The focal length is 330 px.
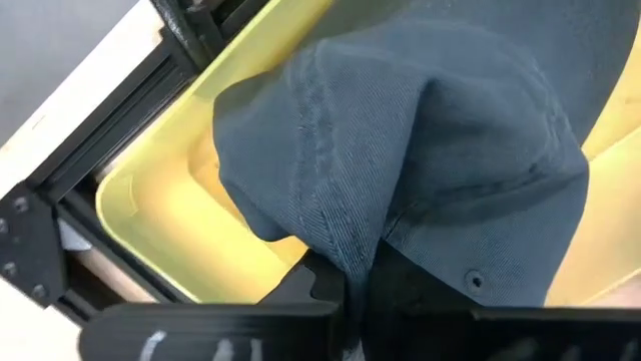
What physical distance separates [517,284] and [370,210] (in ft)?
0.243

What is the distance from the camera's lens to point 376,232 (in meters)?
0.084

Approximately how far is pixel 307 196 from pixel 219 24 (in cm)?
12.7

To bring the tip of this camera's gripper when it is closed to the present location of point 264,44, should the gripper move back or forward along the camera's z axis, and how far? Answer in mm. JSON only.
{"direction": "forward", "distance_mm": 29}

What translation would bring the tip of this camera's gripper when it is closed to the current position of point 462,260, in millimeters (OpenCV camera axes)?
(39, 8, 5)

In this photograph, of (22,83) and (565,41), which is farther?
(22,83)

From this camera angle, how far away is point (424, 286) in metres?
0.065

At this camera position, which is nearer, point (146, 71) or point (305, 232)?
point (305, 232)

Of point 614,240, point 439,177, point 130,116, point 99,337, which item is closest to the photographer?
point 99,337

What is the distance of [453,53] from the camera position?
0.114 meters

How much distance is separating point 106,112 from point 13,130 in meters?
0.068

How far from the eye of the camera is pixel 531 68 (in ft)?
0.410

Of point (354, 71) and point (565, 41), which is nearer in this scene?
point (354, 71)

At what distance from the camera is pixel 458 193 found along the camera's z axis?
113mm

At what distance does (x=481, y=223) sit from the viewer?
0.383 ft

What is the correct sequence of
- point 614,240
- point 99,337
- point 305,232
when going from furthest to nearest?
point 614,240 > point 305,232 > point 99,337

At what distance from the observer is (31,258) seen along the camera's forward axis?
18.8cm

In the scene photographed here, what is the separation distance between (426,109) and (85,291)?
227 millimetres

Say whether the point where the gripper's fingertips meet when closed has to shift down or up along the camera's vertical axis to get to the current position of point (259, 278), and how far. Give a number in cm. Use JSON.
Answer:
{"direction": "down", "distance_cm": 4.3}

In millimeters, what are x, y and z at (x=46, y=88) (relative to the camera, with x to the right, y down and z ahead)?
(-152, -52, 177)

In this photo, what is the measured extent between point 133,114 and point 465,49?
164 millimetres

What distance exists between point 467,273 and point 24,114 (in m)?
0.240

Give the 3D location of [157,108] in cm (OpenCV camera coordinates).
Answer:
(-8.9, -4.0, 17.5)

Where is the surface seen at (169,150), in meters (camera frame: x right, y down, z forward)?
(-0.076, -0.016, 0.160)

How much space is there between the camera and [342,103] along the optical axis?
0.095 metres

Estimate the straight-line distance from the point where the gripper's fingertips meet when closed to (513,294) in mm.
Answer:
63

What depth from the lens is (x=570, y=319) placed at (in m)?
0.035
